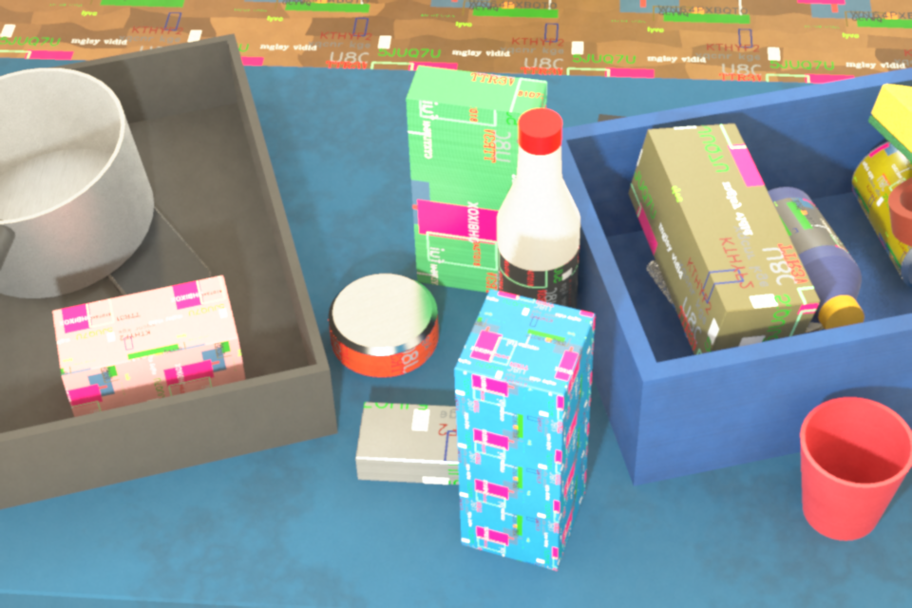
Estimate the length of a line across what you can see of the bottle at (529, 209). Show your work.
Real size: about 5.5 cm
Opposite edges: (500, 209), (577, 209)
Size in the image = 577 - 500 = 77 px
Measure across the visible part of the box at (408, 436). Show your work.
Real size: about 5.7 cm
Opposite edges: (406, 481), (410, 405)
Size in the image = sqrt((410 - 406)^2 + (481 - 405)^2) = 76 px
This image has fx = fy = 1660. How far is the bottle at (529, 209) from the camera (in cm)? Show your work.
Distance = focal length * real size / size in the image = 1660 * 5.5 / 77 = 118.6 cm
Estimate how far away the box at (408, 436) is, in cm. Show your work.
Distance = focal length * real size / size in the image = 1660 * 5.7 / 76 = 124.5 cm
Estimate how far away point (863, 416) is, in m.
1.16
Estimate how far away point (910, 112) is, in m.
1.25
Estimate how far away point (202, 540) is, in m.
1.19
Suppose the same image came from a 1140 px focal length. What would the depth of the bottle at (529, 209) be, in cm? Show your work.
Distance = focal length * real size / size in the image = 1140 * 5.5 / 77 = 81.4 cm
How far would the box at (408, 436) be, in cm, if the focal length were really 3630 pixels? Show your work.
Distance = focal length * real size / size in the image = 3630 * 5.7 / 76 = 272.2 cm
